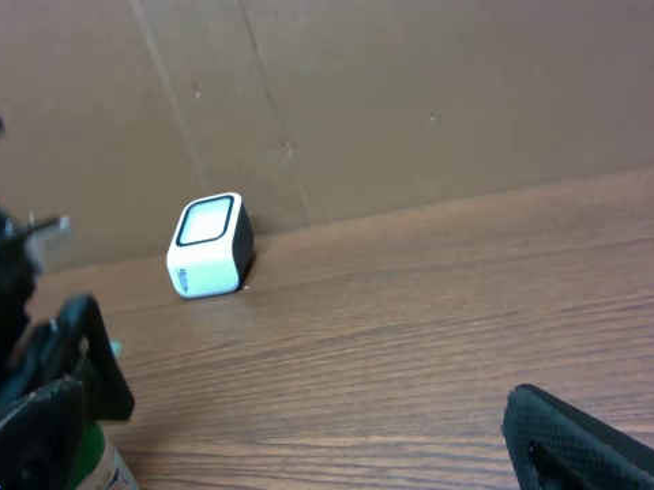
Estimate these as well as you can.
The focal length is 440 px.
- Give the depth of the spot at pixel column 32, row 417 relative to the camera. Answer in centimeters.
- around 7.4 cm
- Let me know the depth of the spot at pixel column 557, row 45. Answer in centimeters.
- around 51.0 cm
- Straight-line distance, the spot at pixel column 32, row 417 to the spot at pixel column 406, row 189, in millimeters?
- around 571 mm
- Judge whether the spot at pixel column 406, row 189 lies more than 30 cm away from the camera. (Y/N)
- Y
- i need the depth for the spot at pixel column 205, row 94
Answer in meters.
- around 0.589 m
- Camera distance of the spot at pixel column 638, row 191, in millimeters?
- around 514 mm
